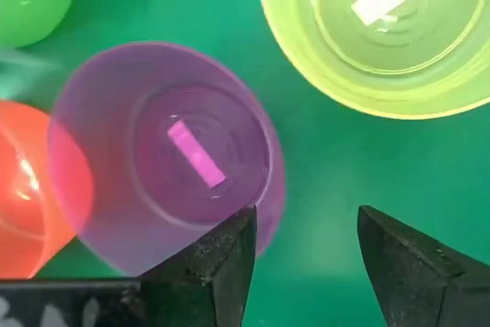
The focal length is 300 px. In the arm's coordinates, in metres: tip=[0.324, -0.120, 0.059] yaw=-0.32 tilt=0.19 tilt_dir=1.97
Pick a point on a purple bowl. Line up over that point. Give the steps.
Purple bowl: pixel (162, 117)
Spot straight below the gripper: (313, 170)
Gap right in the picture: about -0.095 m
Gap up in the picture: about 0.035 m
Picture right, in the arm's axes = (cos(yaw), sin(yaw)) = (cos(-0.32), sin(-0.32)) = (0.949, -0.315)
Picture up, in the arm's axes = (-sin(yaw), cos(yaw)) = (0.315, 0.949)
Move = gap right * picture right + gap up * picture up = -0.095 * (0.949, -0.315) + 0.035 * (0.315, 0.949) = (-0.079, 0.063) m
Goal = tip + move = (0.324, -0.120) + (-0.079, 0.063) = (0.245, -0.057) m
Distance to move = sqrt((-0.079)^2 + 0.063^2) = 0.101 m
Lined up before moving (within 0.02 m)? 0.101 >= 0.02, so no
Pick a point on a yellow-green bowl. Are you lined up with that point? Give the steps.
Yellow-green bowl: pixel (412, 59)
Spot straight below the gripper: (313, 170)
Gap right in the picture: about 0.050 m
Gap up in the picture: about 0.065 m
Picture right, in the arm's axes = (cos(yaw), sin(yaw)) = (cos(-0.32), sin(-0.32)) = (0.949, -0.315)
Picture up, in the arm's axes = (-sin(yaw), cos(yaw)) = (0.315, 0.949)
Move = gap right * picture right + gap up * picture up = 0.050 * (0.949, -0.315) + 0.065 * (0.315, 0.949) = (0.068, 0.046) m
Goal = tip + move = (0.324, -0.120) + (0.068, 0.046) = (0.392, -0.074) m
Distance to move = sqrt(0.068^2 + 0.046^2) = 0.082 m
Lined up (within 0.02 m)? 0.082 >= 0.02, so no
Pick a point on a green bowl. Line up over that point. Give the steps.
Green bowl: pixel (23, 19)
Spot straight below the gripper: (313, 170)
Gap right in the picture: about -0.155 m
Gap up in the picture: about 0.088 m
Picture right, in the arm's axes = (cos(yaw), sin(yaw)) = (cos(-0.32), sin(-0.32)) = (0.949, -0.315)
Picture up, in the arm's axes = (-sin(yaw), cos(yaw)) = (0.315, 0.949)
Move = gap right * picture right + gap up * picture up = -0.155 * (0.949, -0.315) + 0.088 * (0.315, 0.949) = (-0.119, 0.132) m
Goal = tip + move = (0.324, -0.120) + (-0.119, 0.132) = (0.205, 0.012) m
Distance to move = sqrt((-0.119)^2 + 0.132^2) = 0.178 m
Lined up before moving (within 0.02 m)? 0.178 >= 0.02, so no
